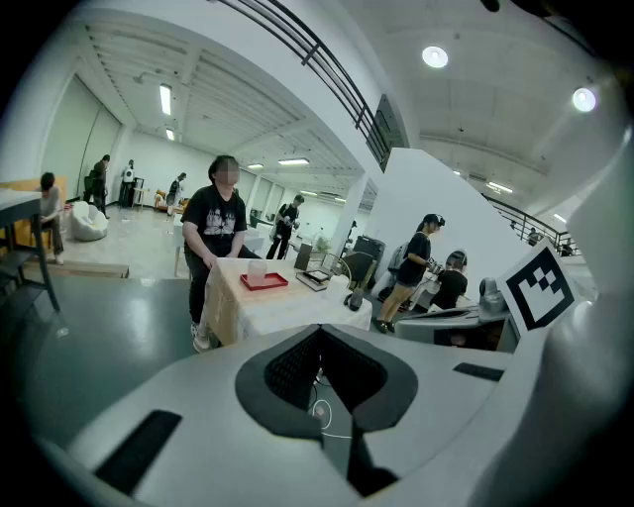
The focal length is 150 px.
Tell me which of the spot at pixel (406,210) and the spot at pixel (257,269) is more distant from the lens.
The spot at pixel (406,210) is the farther one.
Could you tell me how far apart the spot at pixel (406,210) and the spot at pixel (257,269) really are?
My estimate is 3.55 m.
Is it the spot at pixel (309,156) or the spot at pixel (409,193) that's closer to the camera?
The closer one is the spot at pixel (409,193).
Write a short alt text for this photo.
A fisheye view of a bright, open indoor space with a person in a black T-shirt at a covered table and other people in the background.
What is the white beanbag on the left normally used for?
Sitting or lounging
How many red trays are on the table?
One
